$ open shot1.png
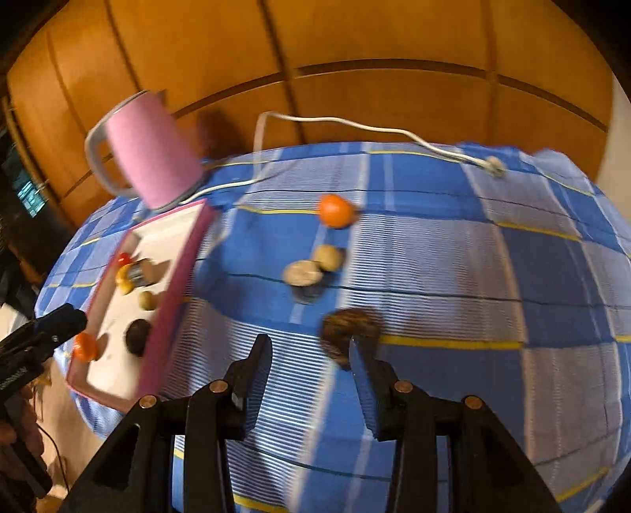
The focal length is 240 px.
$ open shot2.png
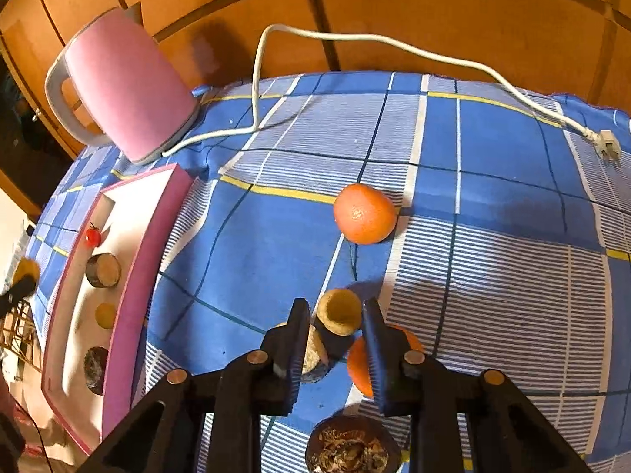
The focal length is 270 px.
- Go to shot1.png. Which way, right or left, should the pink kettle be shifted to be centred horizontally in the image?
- Right
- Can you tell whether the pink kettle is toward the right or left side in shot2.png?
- Left
